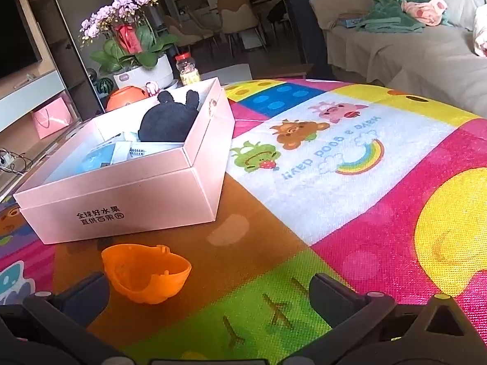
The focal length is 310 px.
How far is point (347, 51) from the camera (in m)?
1.241
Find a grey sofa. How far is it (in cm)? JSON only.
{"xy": [422, 60], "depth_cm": 67.5}
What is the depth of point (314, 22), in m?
1.720
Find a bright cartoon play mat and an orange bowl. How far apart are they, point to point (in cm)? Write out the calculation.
Bright cartoon play mat: at (389, 187), depth ≈ 20.2 cm
Orange bowl: at (146, 274), depth ≈ 19.6 cm
Gap in the image plane ≈ 18.6 cm
Depth gap = 20.2 - 19.6 = 0.6 cm
Total distance = √(gap in the image plane² + depth gap²) = √(18.6² + 0.6²) = 18.6 cm
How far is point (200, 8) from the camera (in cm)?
463.1
